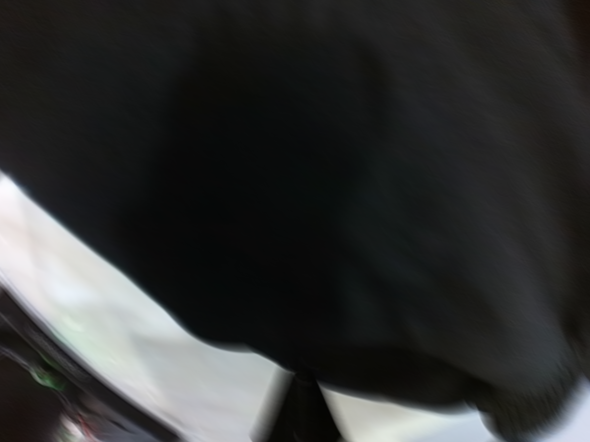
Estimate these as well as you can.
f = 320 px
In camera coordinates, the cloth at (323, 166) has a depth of 2.7 inches.
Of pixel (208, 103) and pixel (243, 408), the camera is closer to pixel (208, 103).
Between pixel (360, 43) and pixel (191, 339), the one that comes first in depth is pixel (360, 43).
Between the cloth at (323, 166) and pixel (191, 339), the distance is 3.1 inches.
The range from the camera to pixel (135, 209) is 2.9 inches.
